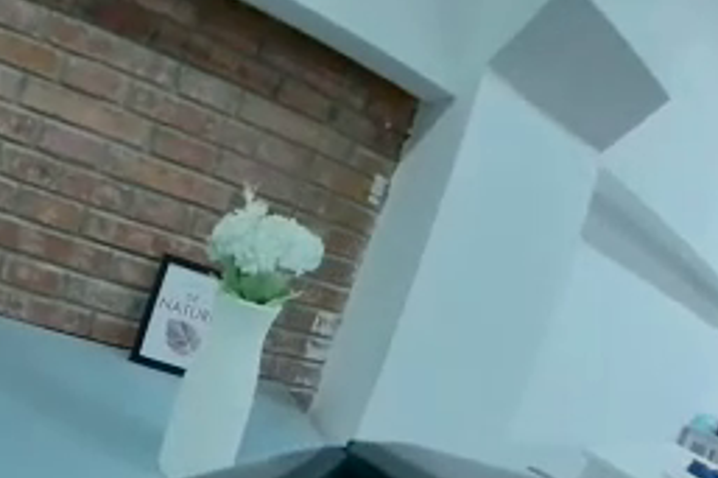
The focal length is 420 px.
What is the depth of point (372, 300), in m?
0.834
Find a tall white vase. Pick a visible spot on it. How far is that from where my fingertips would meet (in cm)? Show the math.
Where the fingertips would meet: pixel (374, 428), depth ≈ 11.0 cm
Tall white vase: pixel (213, 406), depth ≈ 45.6 cm
Ahead = object depth - fingertip depth = 45.6 - 11.0 = 34.6 cm
Right of the fingertips ≈ -15.9 cm
Down from the fingertips ≈ 14.6 cm
Distance = √(ahead² + right² + down²) = √(34.6² + (-15.9)² + 14.6²) = 40.8 cm
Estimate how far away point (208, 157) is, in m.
0.750
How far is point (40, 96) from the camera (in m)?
0.610
